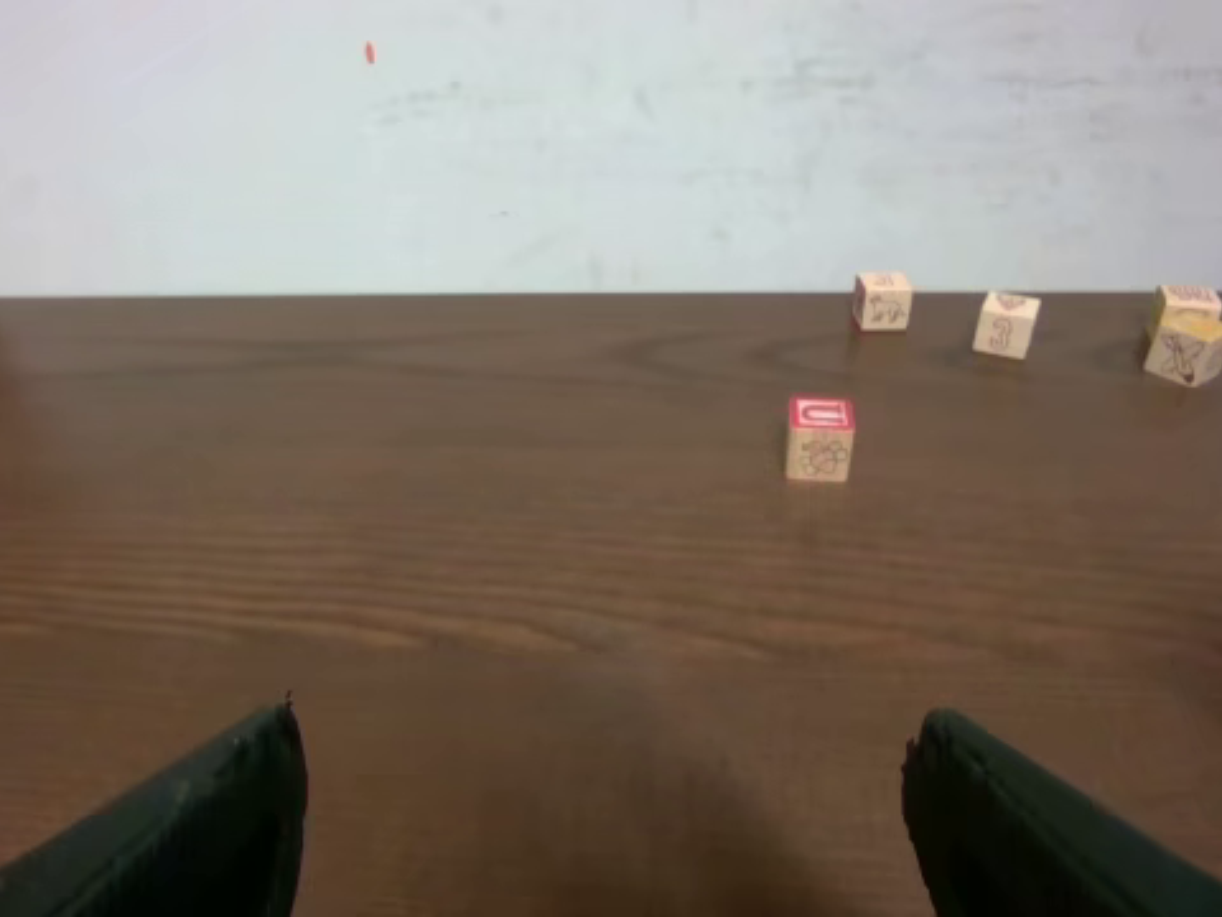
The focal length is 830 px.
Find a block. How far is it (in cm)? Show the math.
Pixel: (1192, 345)
Edge pixels: (1177, 380), (1201, 319)
Span in pixels = sqrt((1201 - 1177)**2 + (380 - 319)**2) = 66 px
Actual span ~ 3.6 cm
Depth = focal length * actual span / span in pixels = 830 * 3.6 / 66 = 45.3 cm
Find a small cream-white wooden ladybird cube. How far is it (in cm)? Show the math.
Pixel: (818, 416)
Edge pixels: (817, 481), (823, 397)
Span in pixels = sqrt((823 - 817)**2 + (481 - 397)**2) = 84 px
Actual span ~ 4.1 cm
Depth = focal length * actual span / span in pixels = 830 * 4.1 / 84 = 40.5 cm
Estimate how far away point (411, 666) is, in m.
0.317
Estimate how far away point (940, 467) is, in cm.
41.1
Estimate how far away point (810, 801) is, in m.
0.264
